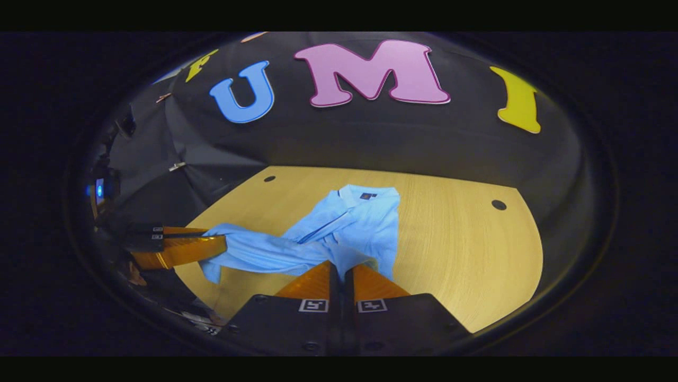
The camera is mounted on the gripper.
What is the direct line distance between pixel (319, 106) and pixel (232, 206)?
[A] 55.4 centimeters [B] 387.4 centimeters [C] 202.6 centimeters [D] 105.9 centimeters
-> A
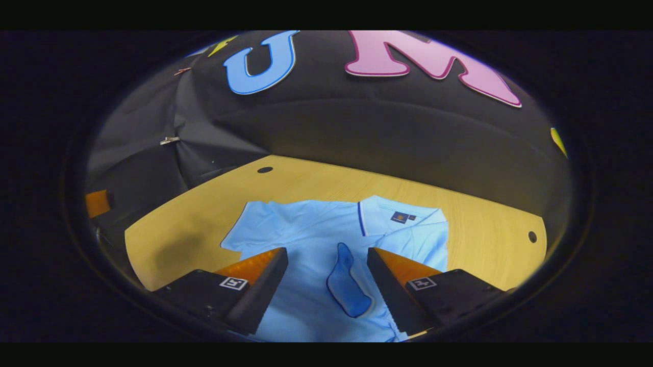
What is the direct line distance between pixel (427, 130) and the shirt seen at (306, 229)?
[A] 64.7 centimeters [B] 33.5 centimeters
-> B
